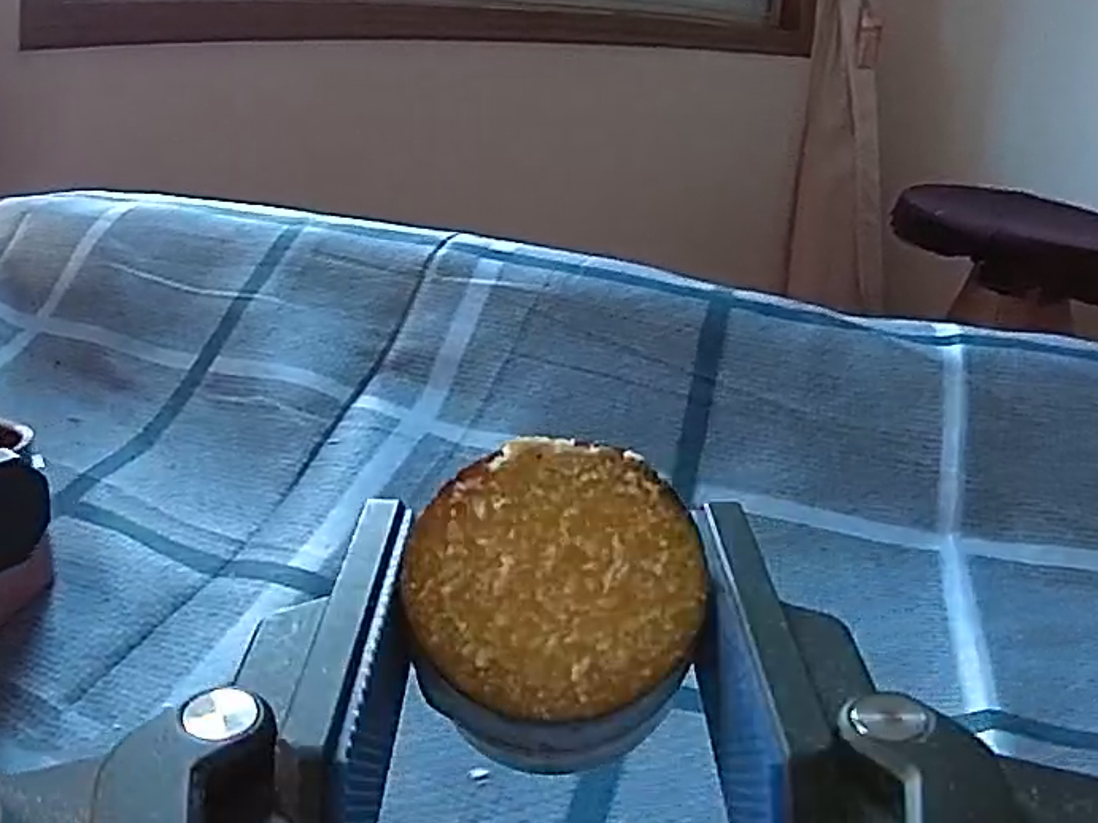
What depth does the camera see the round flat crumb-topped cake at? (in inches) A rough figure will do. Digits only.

4

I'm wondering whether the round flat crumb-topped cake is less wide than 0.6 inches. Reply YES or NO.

NO

